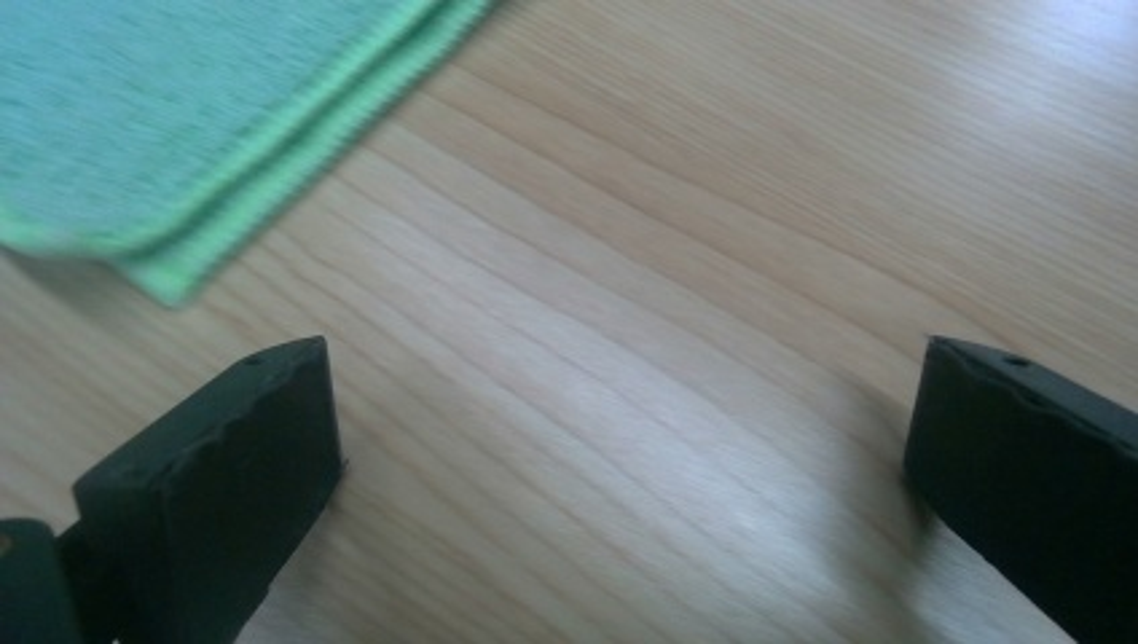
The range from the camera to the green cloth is 0.13 m.
